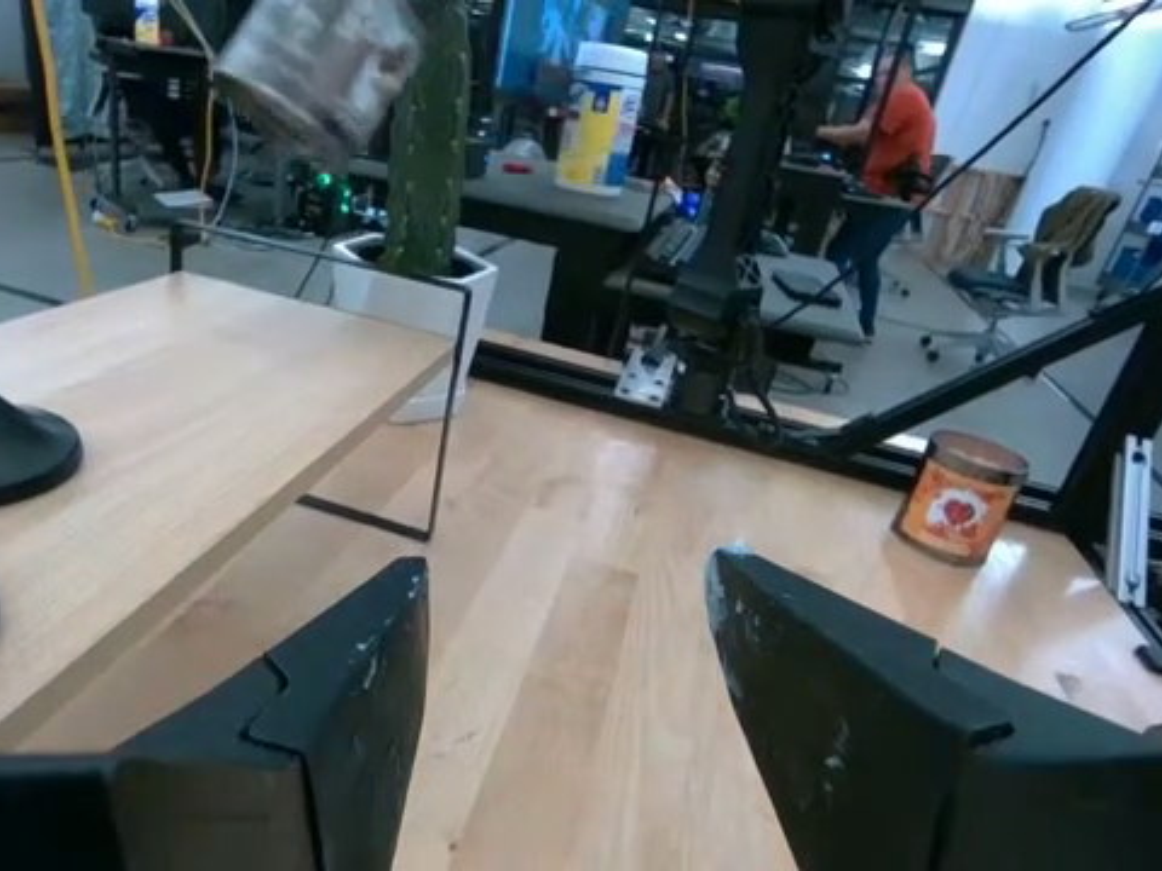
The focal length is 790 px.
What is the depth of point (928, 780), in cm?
6.1
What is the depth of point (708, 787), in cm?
38.7
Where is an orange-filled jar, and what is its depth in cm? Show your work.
Location: (950, 521)
Opposite edges: (936, 554), (985, 441)
Apparent size = sqrt((985 - 936)^2 + (554 - 441)^2) = 123 px
Physical size: about 10.3 cm
Depth = focal length * physical size / apparent size = 790 * 10.3 / 123 = 66.2 cm
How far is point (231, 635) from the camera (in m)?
0.43
